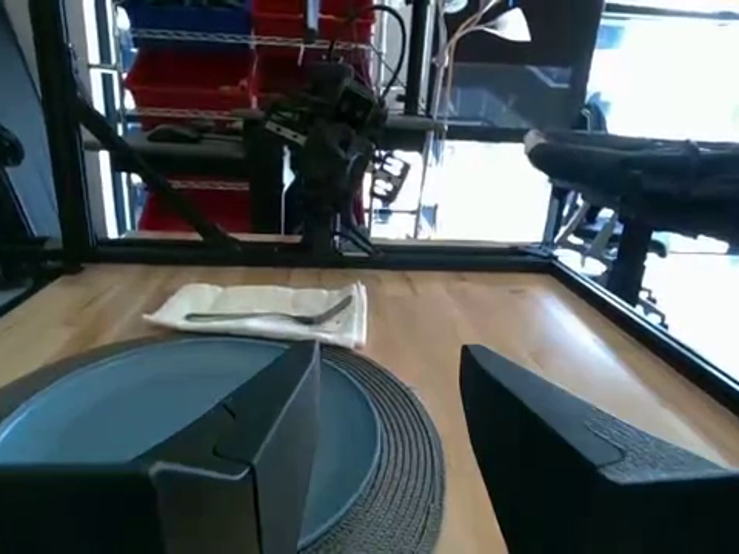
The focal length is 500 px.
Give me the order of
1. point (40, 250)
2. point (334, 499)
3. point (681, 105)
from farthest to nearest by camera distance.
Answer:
point (681, 105) > point (40, 250) > point (334, 499)

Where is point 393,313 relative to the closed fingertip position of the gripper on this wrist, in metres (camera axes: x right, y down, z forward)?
(0.023, 0.025, 0.502)

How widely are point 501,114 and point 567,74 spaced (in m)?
0.393

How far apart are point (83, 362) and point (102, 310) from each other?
0.444ft

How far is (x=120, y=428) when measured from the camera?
36.2cm

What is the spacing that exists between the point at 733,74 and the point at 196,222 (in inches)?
127.73

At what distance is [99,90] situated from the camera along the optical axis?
7.416 feet

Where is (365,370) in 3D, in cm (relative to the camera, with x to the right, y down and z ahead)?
(-0.4, 8.8, 47.2)

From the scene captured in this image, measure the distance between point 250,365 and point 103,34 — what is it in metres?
2.403

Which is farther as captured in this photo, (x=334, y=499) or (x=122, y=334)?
(x=122, y=334)

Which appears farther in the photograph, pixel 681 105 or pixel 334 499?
pixel 681 105

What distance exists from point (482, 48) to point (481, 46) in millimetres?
12

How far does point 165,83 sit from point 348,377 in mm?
2342

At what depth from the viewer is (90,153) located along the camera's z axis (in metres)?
0.735

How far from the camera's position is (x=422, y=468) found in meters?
0.353

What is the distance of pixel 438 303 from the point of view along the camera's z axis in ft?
2.124

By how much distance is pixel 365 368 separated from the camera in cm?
47.5

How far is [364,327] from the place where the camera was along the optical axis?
559 mm

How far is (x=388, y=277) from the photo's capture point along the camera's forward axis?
73.0cm

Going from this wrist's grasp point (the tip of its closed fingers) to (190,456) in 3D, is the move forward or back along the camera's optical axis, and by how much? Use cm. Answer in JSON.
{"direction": "back", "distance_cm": 5.2}

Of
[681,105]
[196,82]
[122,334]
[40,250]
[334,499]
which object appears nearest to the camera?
[334,499]

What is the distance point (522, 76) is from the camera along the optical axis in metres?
2.742

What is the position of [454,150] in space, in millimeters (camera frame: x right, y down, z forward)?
(516, -772, 3077)

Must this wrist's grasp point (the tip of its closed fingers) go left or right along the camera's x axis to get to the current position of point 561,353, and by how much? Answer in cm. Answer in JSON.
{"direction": "right", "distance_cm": 19.7}

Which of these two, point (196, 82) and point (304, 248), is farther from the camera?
point (196, 82)

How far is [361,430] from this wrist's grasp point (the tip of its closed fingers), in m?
0.296

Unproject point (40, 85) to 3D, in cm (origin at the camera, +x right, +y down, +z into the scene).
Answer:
(-44.2, -25.8, 64.7)
